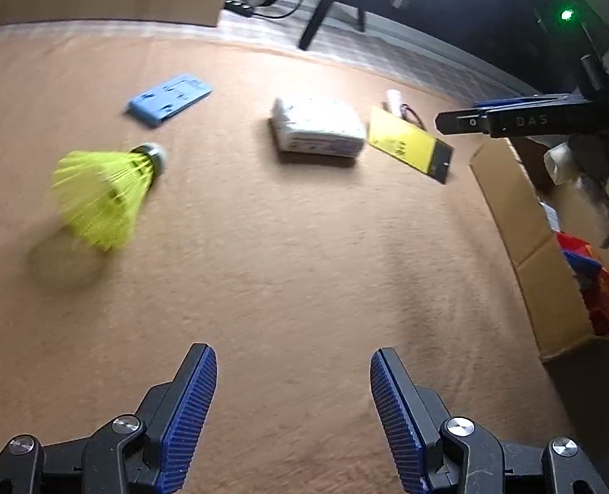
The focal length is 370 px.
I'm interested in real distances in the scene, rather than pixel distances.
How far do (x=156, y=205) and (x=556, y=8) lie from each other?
0.299 metres

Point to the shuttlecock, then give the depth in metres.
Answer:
(107, 197), 0.195 metres

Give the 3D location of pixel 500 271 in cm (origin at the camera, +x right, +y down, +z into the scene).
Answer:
(19.1, 2.3, 32.7)

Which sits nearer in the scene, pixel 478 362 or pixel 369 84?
pixel 478 362

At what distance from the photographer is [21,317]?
0.541ft

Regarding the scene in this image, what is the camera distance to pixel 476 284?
0.999 ft

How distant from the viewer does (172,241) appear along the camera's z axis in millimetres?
228

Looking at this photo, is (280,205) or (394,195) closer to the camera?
(280,205)

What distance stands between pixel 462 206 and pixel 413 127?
9.9cm

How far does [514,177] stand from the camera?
33.8cm

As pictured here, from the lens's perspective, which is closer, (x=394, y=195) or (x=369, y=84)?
(x=394, y=195)

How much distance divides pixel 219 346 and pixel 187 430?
0.397 ft

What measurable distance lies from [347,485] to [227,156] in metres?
0.247

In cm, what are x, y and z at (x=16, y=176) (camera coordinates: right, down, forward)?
(-20.9, -5.3, 20.7)

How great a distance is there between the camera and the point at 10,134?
22.2cm

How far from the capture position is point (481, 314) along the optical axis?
28.8 cm

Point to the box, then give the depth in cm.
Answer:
[534,230], 31.0 cm

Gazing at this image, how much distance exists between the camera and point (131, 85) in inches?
11.57

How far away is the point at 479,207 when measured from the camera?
371 millimetres
